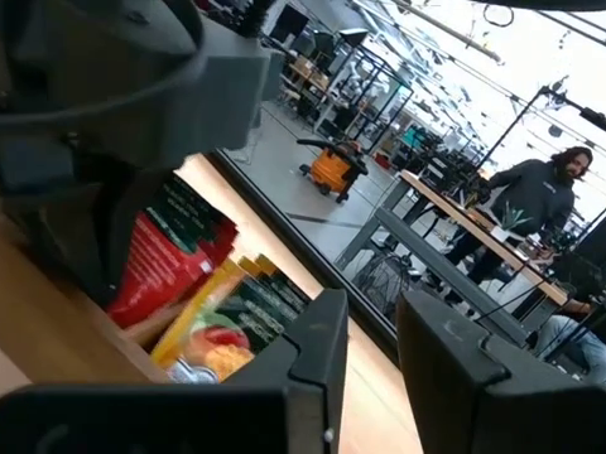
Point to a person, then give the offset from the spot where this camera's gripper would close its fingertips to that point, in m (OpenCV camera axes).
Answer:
(546, 189), offset (1.493, -0.251, 2.313)

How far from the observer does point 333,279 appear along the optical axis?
431 mm

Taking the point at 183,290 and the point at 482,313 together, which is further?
the point at 482,313

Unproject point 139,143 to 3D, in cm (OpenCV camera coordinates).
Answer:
(-4.7, -2.5, 12.2)

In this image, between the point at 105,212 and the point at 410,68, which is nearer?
the point at 105,212

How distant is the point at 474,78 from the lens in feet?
12.868

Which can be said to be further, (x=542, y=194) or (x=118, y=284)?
(x=542, y=194)

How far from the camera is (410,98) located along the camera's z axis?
13.812 feet

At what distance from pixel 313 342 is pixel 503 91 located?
4374 millimetres

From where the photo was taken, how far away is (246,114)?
14.6 cm

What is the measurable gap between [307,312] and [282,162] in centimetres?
409.5

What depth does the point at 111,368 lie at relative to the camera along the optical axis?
16.8 centimetres

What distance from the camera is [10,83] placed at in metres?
0.127

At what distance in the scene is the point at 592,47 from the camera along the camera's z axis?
3.294m

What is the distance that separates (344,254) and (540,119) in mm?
2218

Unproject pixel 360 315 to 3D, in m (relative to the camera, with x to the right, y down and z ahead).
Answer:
(0.058, 0.090, 0.407)

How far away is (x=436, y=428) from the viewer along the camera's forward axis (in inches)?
2.96

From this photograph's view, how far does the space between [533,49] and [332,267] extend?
4.130 m
